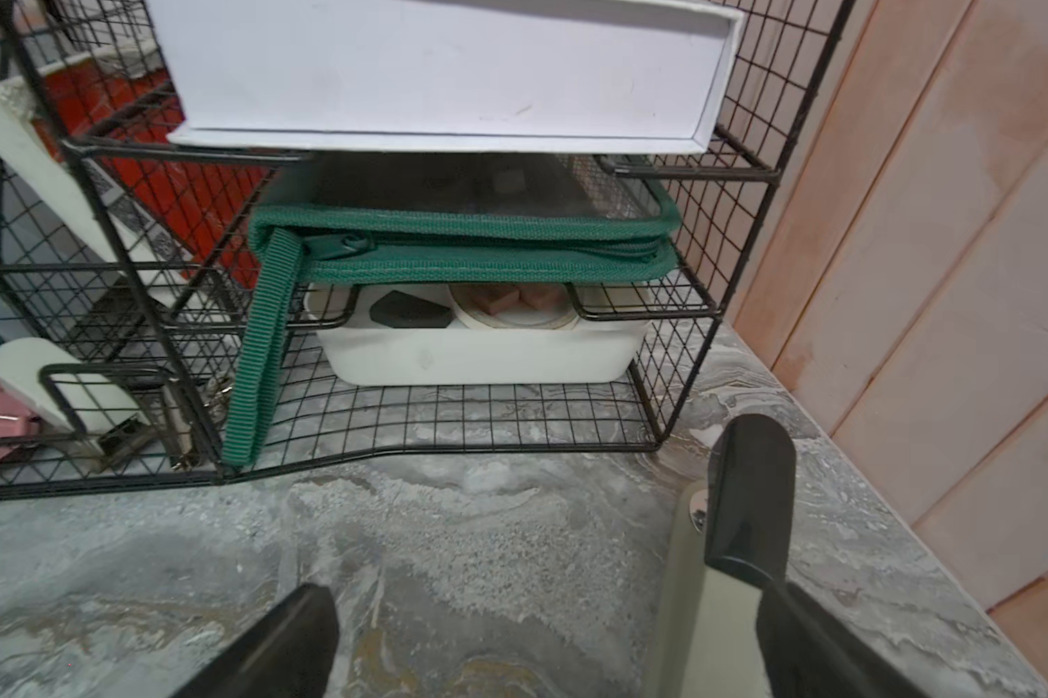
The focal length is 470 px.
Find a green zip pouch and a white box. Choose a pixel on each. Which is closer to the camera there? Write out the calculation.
Green zip pouch: at (460, 250), depth ≈ 19.6 cm
White box: at (445, 71), depth ≈ 13.9 cm
Depths: 13.9 < 19.6
Closer: white box
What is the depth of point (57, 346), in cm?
21.9
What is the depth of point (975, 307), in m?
0.26
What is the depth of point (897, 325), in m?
0.29
